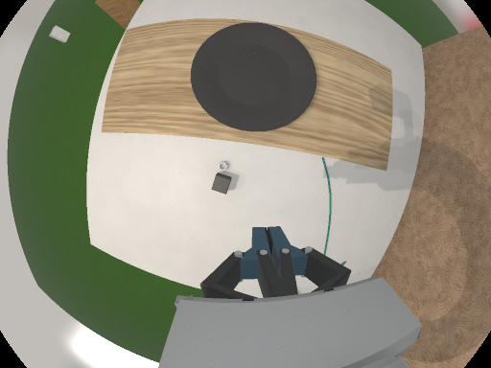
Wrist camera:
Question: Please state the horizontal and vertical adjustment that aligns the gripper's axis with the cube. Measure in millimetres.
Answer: 54 to the left, 3 up

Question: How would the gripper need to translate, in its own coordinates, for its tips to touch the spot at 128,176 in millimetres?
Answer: 259 to the left, 12 up, 192 forward

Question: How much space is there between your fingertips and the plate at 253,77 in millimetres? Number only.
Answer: 274

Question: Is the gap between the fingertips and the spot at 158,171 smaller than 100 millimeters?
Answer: No.

